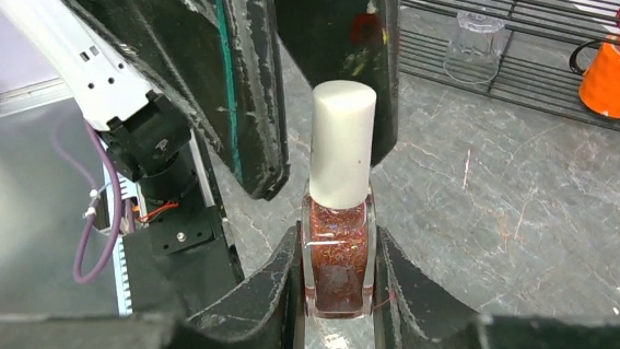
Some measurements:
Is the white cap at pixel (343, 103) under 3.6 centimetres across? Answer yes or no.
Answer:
yes
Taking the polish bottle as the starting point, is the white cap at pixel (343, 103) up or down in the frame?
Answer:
up
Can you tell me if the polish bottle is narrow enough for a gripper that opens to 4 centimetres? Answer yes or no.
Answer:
yes
